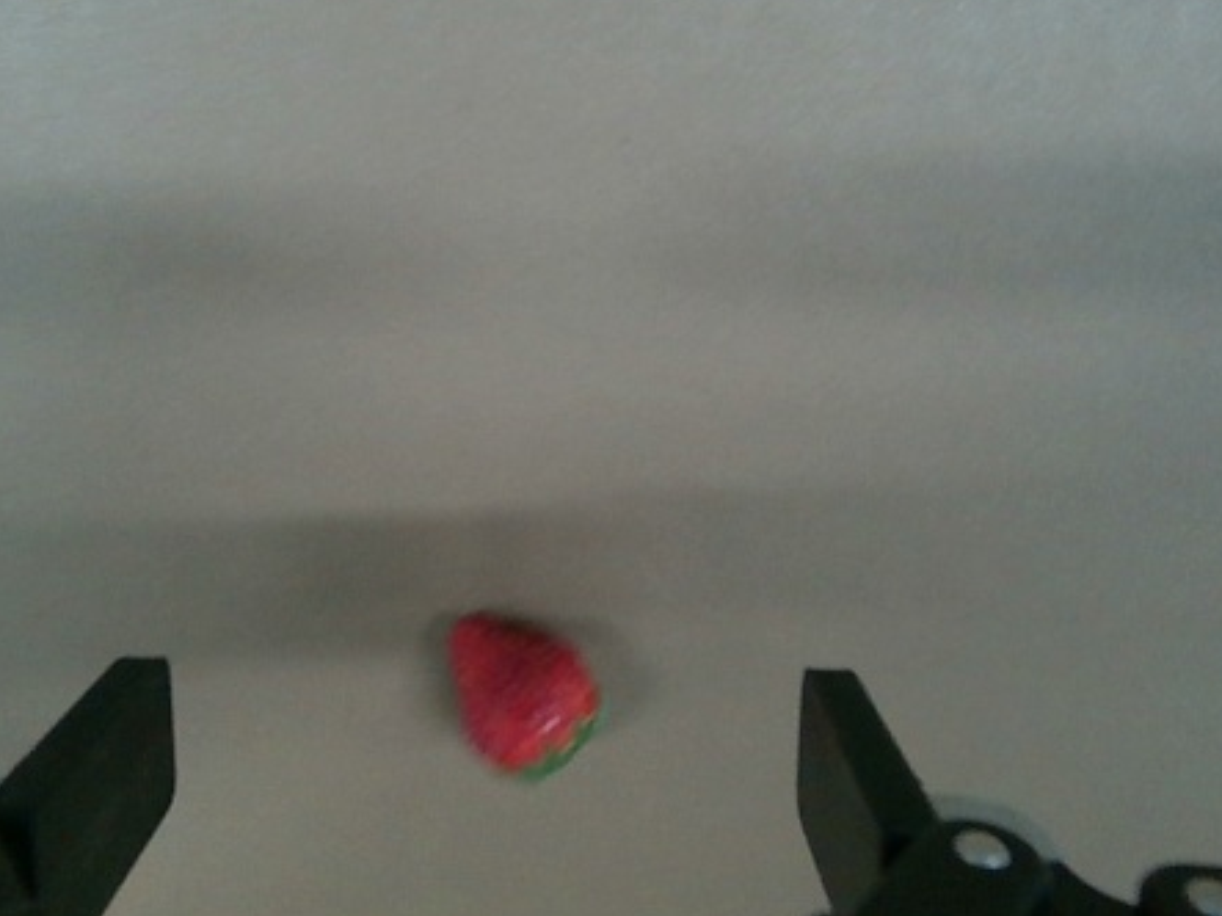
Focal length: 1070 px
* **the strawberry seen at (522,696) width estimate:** 3 cm.
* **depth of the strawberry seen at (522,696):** 23 cm.
